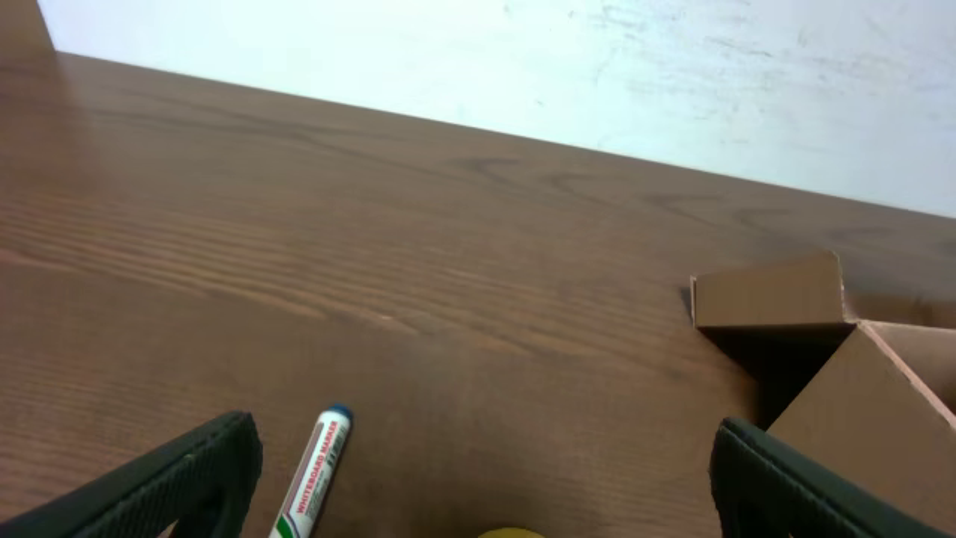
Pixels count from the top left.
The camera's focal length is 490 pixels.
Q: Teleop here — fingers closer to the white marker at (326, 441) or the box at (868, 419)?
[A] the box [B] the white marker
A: [B] the white marker
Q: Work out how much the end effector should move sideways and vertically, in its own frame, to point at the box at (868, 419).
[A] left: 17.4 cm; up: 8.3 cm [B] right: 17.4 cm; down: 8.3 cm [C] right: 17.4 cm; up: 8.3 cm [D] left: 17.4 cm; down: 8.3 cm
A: [B] right: 17.4 cm; down: 8.3 cm
